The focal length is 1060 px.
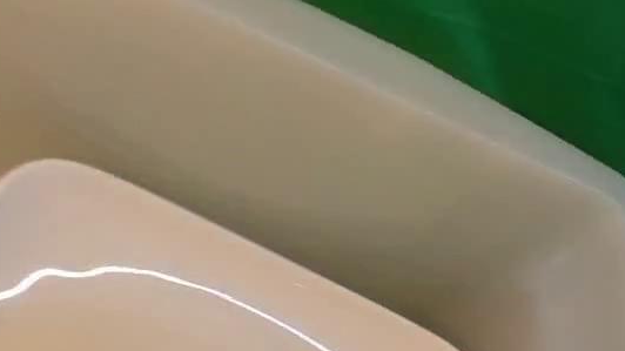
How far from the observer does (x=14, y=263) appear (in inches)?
14.00

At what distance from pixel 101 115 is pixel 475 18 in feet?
0.474

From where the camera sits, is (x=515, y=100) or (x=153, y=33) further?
(x=515, y=100)

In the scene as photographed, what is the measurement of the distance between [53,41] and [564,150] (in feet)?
0.662

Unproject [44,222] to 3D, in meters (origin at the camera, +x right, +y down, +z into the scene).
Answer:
(-0.090, 0.016, 0.366)

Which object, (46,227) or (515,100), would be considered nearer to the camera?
(46,227)

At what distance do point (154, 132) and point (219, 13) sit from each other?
0.063 meters

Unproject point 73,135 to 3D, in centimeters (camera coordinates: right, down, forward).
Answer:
(-8.8, -1.5, 40.1)

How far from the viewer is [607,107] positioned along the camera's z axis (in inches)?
17.63

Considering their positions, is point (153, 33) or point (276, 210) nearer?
point (153, 33)

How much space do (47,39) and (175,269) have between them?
9.3 cm

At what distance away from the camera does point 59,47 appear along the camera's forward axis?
36.4 cm

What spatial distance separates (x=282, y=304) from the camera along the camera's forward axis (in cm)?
41.7

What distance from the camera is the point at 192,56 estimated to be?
36.5 centimetres

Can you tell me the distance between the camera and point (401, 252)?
452mm

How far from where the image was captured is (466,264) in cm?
45.8

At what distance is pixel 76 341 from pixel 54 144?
81 mm

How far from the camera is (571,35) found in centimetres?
41.1

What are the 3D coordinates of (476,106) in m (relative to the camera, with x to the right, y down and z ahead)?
(0.064, -0.027, 0.408)

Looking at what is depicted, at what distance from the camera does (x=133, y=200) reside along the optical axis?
1.273ft

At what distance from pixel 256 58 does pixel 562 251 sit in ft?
0.538
